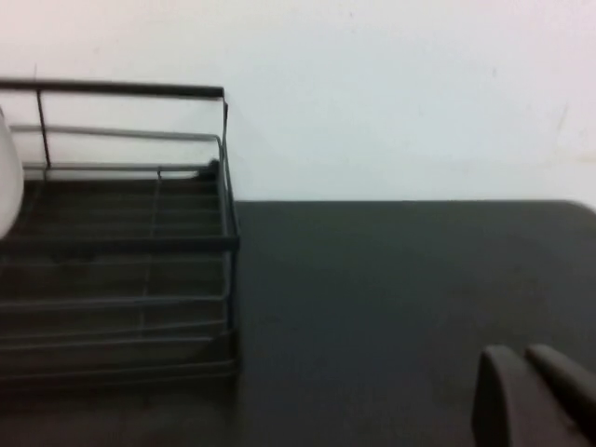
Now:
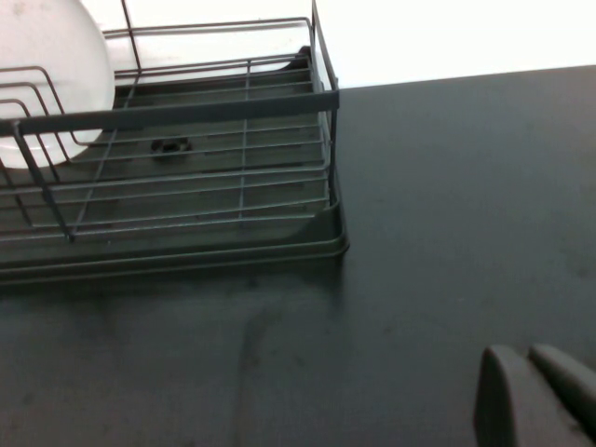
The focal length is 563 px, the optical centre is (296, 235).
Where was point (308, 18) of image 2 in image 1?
[219, 137]
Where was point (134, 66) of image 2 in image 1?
[44, 161]
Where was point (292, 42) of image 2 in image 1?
[203, 154]
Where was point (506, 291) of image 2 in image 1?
[380, 418]
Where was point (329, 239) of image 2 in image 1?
[224, 360]
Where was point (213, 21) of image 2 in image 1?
[128, 129]
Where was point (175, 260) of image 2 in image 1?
[70, 378]
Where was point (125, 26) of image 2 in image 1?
[38, 123]
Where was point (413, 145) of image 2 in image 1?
[308, 265]
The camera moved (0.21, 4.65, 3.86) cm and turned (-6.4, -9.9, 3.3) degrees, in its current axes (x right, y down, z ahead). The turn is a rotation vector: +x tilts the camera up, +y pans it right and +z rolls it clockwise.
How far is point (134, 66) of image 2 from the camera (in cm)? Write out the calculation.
Match in image 1: (44, 161)
Lens distortion: small
Without the rotation = (44, 161) rotated by (6.4, 9.9, -3.3) degrees = (145, 114)
Parallax in y = 114 − 66 = 48 px
Pixels from centre = 114 − 235 = -121 px
Depth = (focal length × move down − pixels from centre × move ahead) ÷ parallax = (563 × 4.65 − (-121) × 3.86) ÷ 48 = (2617.95 − (-467.06)) ÷ 48 = 3085.01 ÷ 48 = 64.3 cm
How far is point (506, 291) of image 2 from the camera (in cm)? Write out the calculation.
Match in image 1: (380, 418)
Lens distortion: small
Without the rotation = (380, 418) rotated by (6.4, 9.9, -3.3) degrees = (488, 349)
Parallax in y = 349 − 291 = 58 px
Pixels from centre = 349 − 235 = 114 px
Depth = (focal length × move down − pixels from centre × move ahead) ÷ parallax = (563 × 4.65 − 114 × 3.86) ÷ 58 = (2617.95 − 440.04) ÷ 58 = 2177.91 ÷ 58 = 37.6 cm
